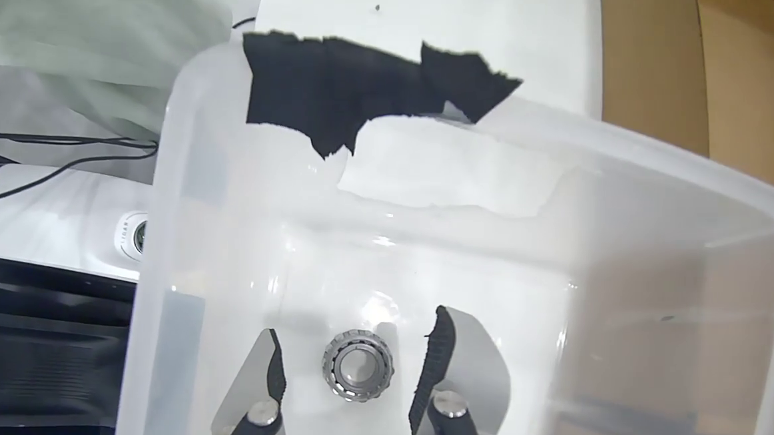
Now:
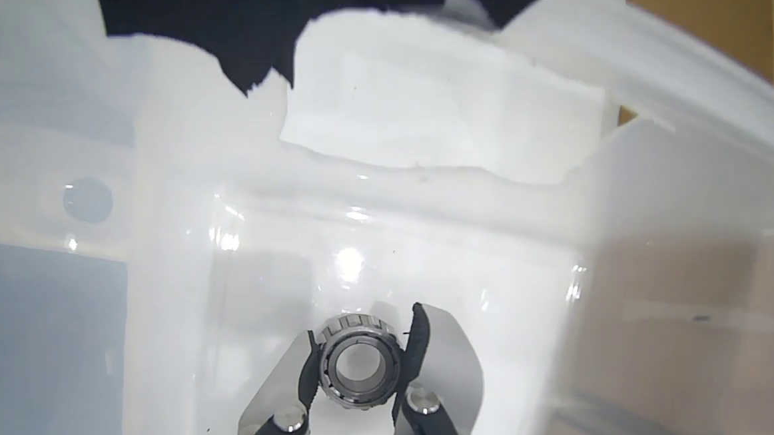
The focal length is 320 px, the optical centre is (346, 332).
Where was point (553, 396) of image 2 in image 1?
[558, 399]
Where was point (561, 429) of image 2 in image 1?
[566, 428]
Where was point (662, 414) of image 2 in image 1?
[645, 401]
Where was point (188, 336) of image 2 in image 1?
[249, 336]
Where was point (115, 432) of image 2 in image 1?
[181, 416]
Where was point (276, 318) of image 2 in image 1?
[320, 324]
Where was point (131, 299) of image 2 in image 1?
[207, 305]
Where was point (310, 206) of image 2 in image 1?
[349, 237]
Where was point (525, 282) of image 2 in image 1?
[525, 299]
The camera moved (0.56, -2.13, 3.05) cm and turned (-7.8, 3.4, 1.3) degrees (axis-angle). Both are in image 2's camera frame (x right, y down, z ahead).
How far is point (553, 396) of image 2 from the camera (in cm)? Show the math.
Same point in image 1: (558, 399)
Lens distortion: small
With the camera's turn undone = (558, 399) rotated by (7.8, -3.4, -1.3) degrees = (529, 349)
Shift in y = 349 - 396 = -47 px
Pixels from centre = 349 - 332 = 17 px
Depth = (focal length * move down - pixels from centre * move ahead) / shift = (320 * (-2.13) - 17 * 3.05) / (-47) = (-681.6 - 51.85) / (-47) = -733.45 / (-47) = 15.6 cm
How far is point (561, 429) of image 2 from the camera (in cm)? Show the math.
Same point in image 1: (566, 428)
Lens distortion: too large to triangulate
Depth by eye ≈ 15.0 cm
